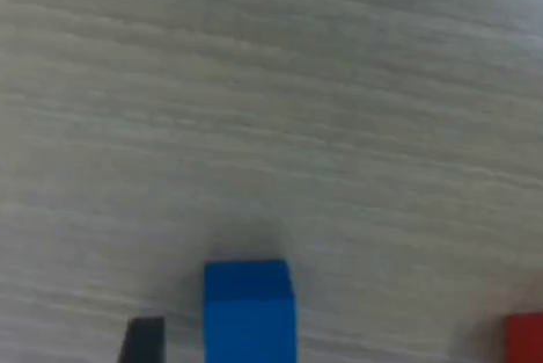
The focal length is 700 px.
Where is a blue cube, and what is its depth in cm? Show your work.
Position in the image: (249, 295)
Edge pixels: (204, 312), (295, 312)
Apparent size = 295 − 204 = 91 px
True size ≈ 2.5 cm
Depth = focal length × true size ÷ apparent size = 700 × 2.5 ÷ 91 = 19.2 cm
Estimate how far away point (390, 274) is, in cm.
22.2
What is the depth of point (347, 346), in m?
0.226
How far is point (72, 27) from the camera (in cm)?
20.4
